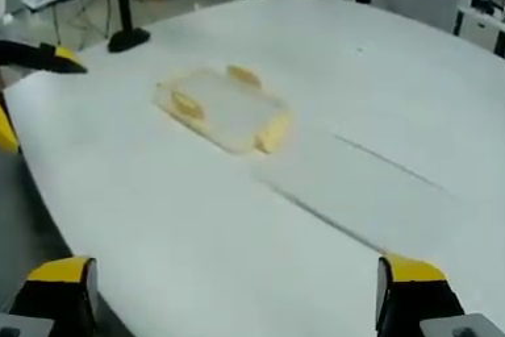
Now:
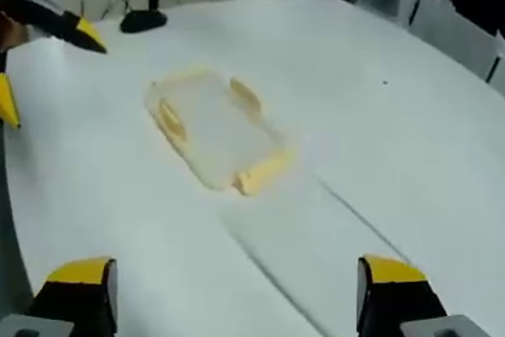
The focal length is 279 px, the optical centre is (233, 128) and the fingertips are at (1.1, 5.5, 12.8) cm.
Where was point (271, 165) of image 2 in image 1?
[281, 125]
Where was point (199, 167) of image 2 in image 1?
[220, 139]
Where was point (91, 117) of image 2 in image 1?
[106, 123]
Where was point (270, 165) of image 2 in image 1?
[280, 126]
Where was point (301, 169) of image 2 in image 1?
[308, 126]
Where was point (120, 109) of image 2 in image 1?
[130, 111]
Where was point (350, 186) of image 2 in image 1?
[355, 131]
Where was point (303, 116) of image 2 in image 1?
[297, 86]
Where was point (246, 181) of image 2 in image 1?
[266, 141]
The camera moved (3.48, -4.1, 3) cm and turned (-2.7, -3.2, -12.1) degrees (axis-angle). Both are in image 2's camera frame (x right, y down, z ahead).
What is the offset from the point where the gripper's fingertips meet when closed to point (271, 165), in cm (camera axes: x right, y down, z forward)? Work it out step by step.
Same point in image 1: (281, 125)
Lens distortion: small
With the camera's turn undone = (281, 125) rotated by (2.7, 3.2, 12.1) degrees = (298, 124)
Shift in y = 124 - 165 = -41 px
Pixels from centre = 124 - 128 = -4 px
Depth = (focal length · move down - pixels from centre · move ahead) / shift = (279 · (-4.1) - (-4) · 3) / (-41) = (-1143.9 - (-12)) / (-41) = -1131.9 / (-41) = 27.6 cm
Right of the camera = (x - centre x) · depth / focal length = (271 - 233) · 27.6 / 279 = 3.8 cm
Down from the camera = (y - centre y) · depth / focal length = (165 - 128) · 27.6 / 279 = 3.7 cm
From the fingertips = (right, down, depth) - fingertips = (3.8, 3.7, 27.6) - (1.1, 5.5, 12.8) = (2.7, -1.8, 14.8) cm
Between the fingers? no
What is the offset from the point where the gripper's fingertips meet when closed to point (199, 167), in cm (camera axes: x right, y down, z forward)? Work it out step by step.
Same point in image 1: (220, 139)
Lens distortion: small
With the camera's turn undone = (220, 139) rotated by (2.7, 3.2, 12.1) degrees = (235, 125)
Shift in y = 125 - 167 = -42 px
Pixels from centre = 125 - 128 = -3 px
Depth = (focal length · move down - pixels from centre · move ahead) / shift = (279 · (-4.1) - (-3) · 3) / (-42) = (-1143.9 - (-9)) / (-42) = -1134.9 / (-42) = 27.0 cm
Right of the camera = (x - centre x) · depth / focal length = (199 - 233) · 27.0 / 279 = -3.3 cm
Down from the camera = (y - centre y) · depth / focal length = (167 - 128) · 27.0 / 279 = 3.8 cm
From the fingertips = (right, down, depth) - fingertips = (-3.3, 3.8, 27.0) - (1.1, 5.5, 12.8) = (-4.4, -1.7, 14.2) cm
Between the fingers? no
